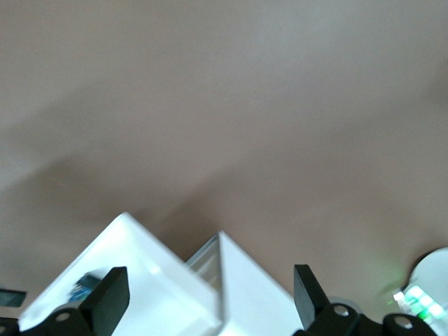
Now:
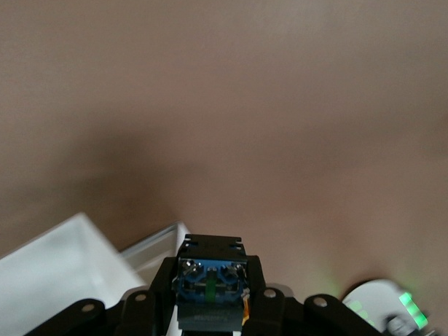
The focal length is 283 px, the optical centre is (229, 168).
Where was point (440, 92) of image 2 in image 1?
[425, 46]
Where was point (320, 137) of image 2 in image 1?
[325, 119]
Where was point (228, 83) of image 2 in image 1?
[228, 95]
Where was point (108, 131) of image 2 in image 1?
[140, 163]
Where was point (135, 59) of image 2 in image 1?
[148, 98]
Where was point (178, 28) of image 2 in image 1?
[176, 64]
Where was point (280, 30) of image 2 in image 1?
[259, 39]
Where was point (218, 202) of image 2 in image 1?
[250, 204]
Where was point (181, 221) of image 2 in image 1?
[222, 230]
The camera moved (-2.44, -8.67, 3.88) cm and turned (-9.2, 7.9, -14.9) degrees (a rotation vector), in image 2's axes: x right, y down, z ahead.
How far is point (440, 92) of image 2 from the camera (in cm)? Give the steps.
In image 1: (425, 46)
Lens distortion: small
Corrected for the turn = (425, 46) rotated by (9.2, -7.9, 14.9) degrees = (412, 53)
Disparity in y = 53 - 92 = -39 px
Pixels from centre = 53 - 168 = -115 px
Depth = (focal length × move down - pixels from centre × move ahead) / disparity = (283 × (-8.67) - (-115) × 3.88) / (-39) = (-2453.61 - (-446.2)) / (-39) = -2007.41 / (-39) = 51.5 cm
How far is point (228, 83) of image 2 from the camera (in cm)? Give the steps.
In image 1: (228, 95)
Lens distortion: small
Corrected for the turn = (228, 95) rotated by (9.2, -7.9, 14.9) degrees = (214, 41)
Disparity in y = 41 - 83 = -42 px
Pixels from centre = 41 - 168 = -127 px
Depth = (focal length × move down - pixels from centre × move ahead) / disparity = (283 × (-8.67) - (-127) × 3.88) / (-42) = (-2453.61 - (-492.76)) / (-42) = -1960.85 / (-42) = 46.7 cm
